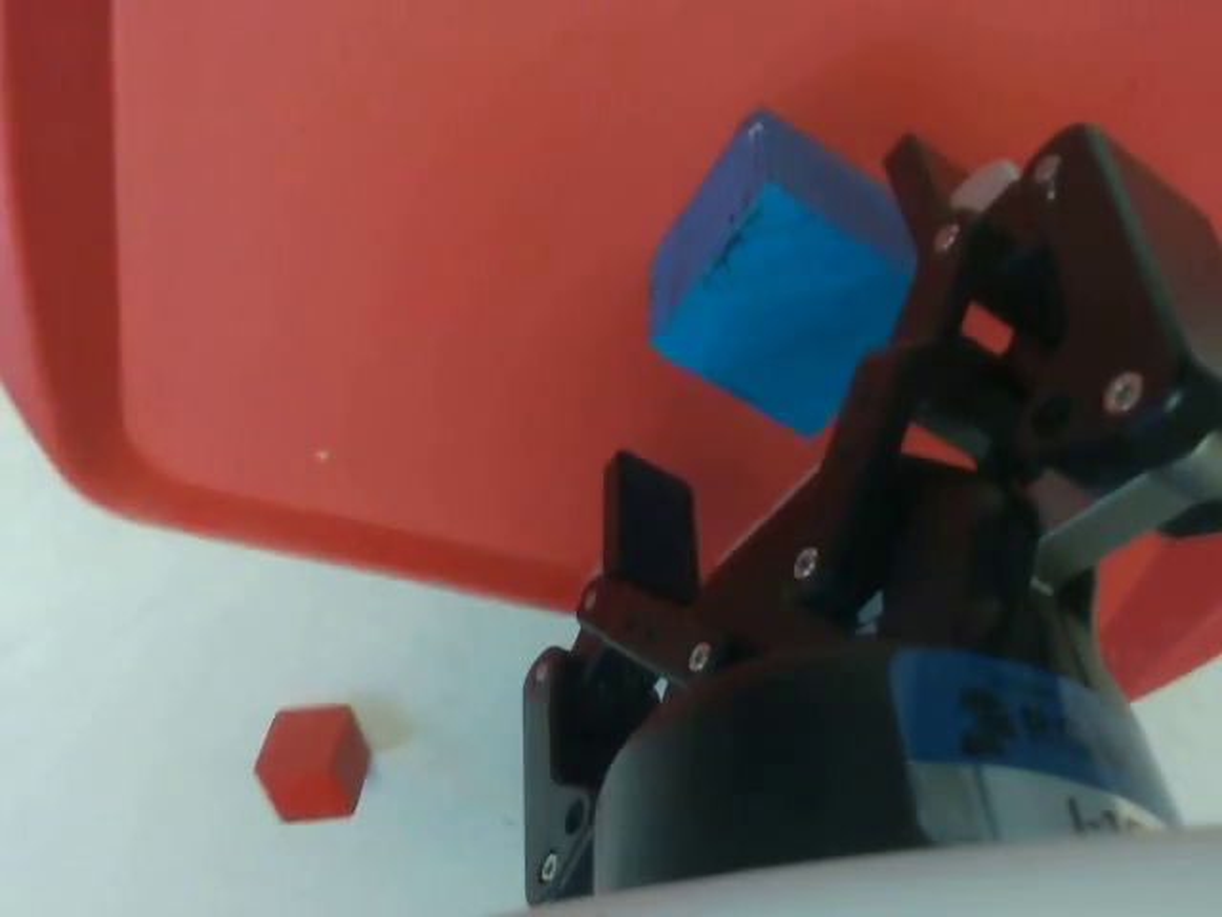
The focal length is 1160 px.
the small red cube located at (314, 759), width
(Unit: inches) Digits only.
1.7
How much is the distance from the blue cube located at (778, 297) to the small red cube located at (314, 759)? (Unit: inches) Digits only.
10.3
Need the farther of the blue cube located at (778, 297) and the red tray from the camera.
red tray
